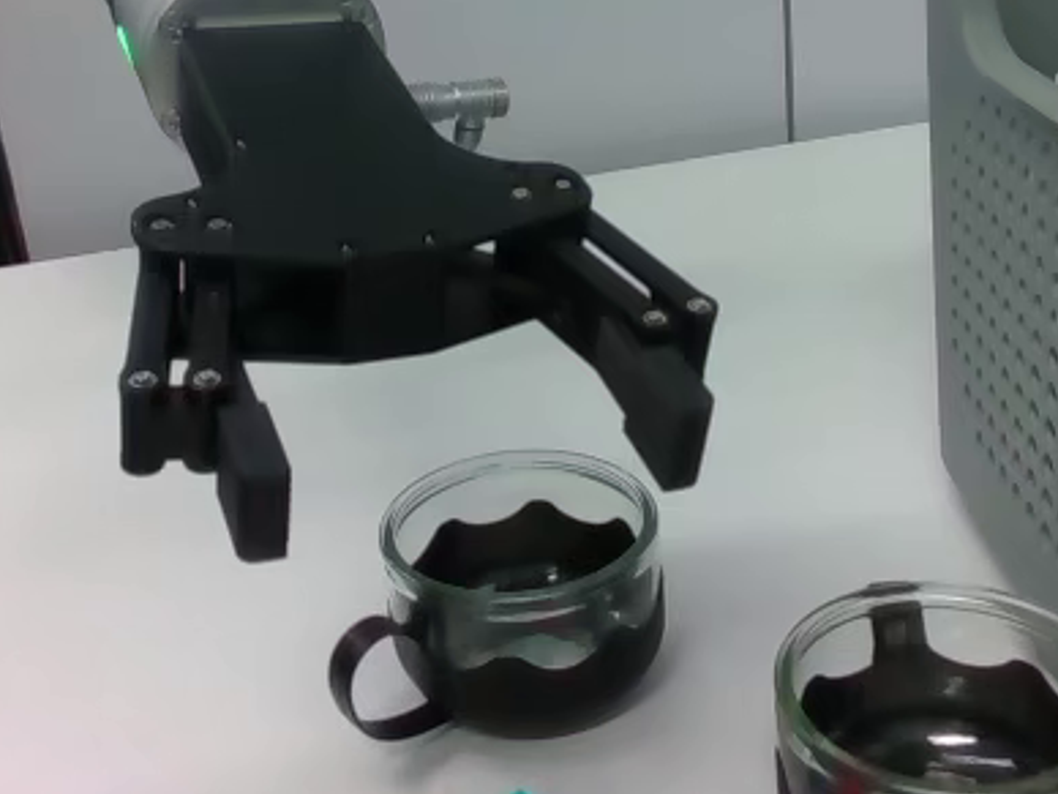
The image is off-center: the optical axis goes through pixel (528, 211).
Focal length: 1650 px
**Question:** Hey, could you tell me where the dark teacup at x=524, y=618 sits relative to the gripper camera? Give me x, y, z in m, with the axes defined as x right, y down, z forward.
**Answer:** (0.000, 0.098, 0.405)

